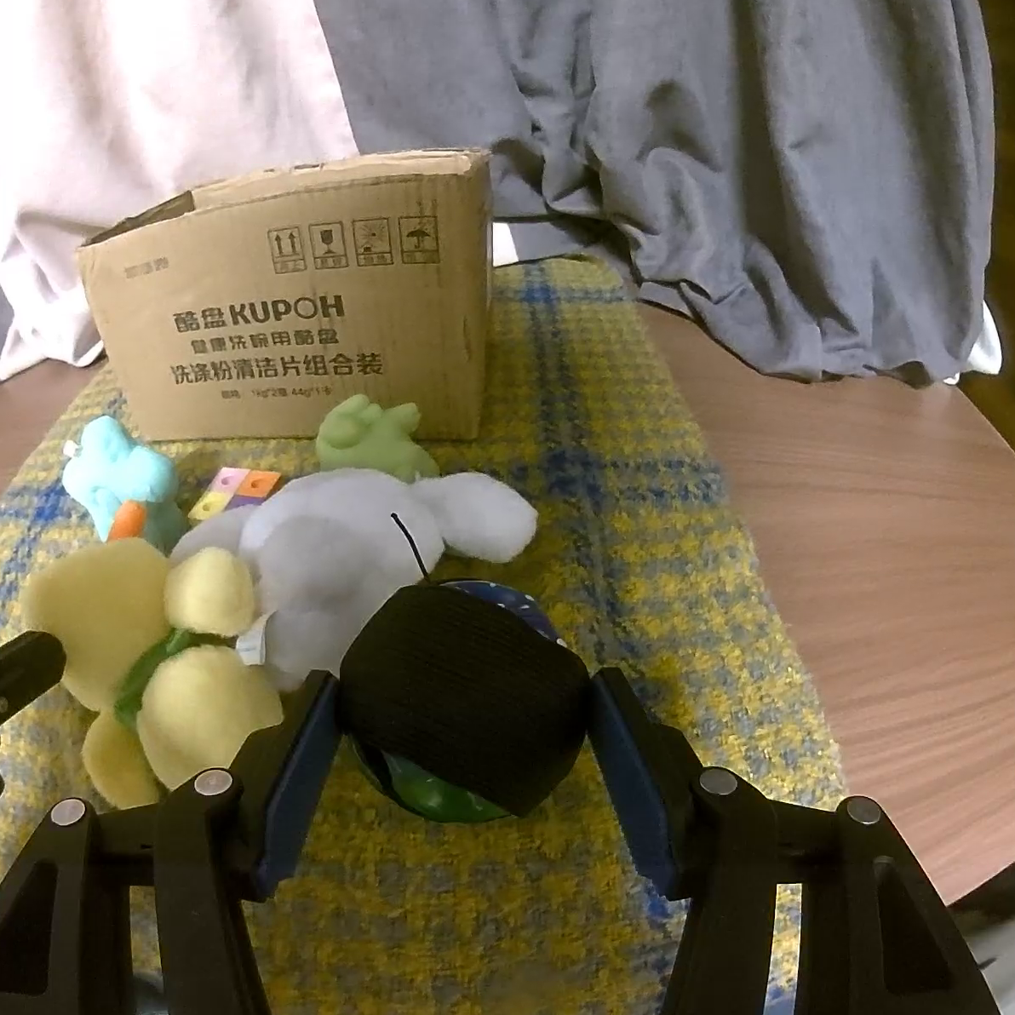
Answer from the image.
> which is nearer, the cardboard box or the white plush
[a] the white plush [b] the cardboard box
a
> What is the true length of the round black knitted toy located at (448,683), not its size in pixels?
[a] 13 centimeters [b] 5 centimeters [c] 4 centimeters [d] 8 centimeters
b
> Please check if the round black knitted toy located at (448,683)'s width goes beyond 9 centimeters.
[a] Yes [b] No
b
